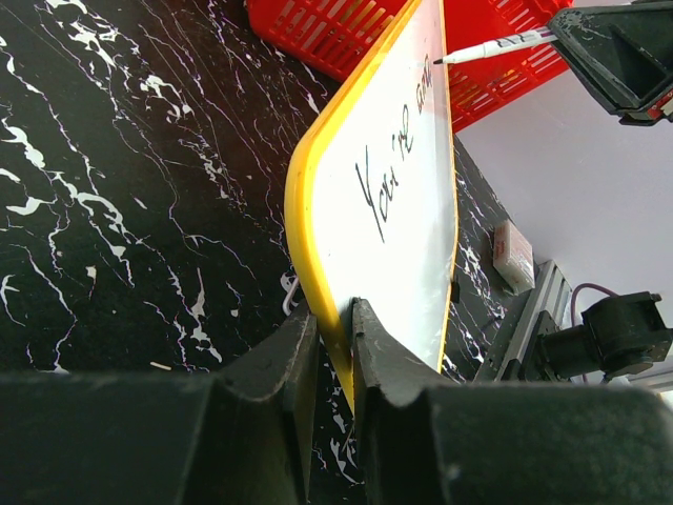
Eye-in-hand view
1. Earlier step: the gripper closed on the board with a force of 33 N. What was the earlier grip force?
33 N
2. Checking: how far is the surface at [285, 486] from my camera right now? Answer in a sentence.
The estimated depth of the surface at [285, 486] from the camera is 7.2 centimeters.
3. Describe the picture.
A dark gripper holds a yellow-edged whiteboard with handwriting on it over a black marbled surface, while another gripper holds a pen to the board near a red basket.
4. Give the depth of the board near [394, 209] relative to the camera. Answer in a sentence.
The z-distance from the camera to the board near [394, 209] is 20.4 centimeters.
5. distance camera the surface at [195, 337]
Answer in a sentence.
From where the picture was taken, the surface at [195, 337] is about 25.0 centimeters away.
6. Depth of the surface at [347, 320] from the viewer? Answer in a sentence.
Along the camera's viewing axis, the surface at [347, 320] is 13.7 centimeters out.
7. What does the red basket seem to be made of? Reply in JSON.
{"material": "plastic"}
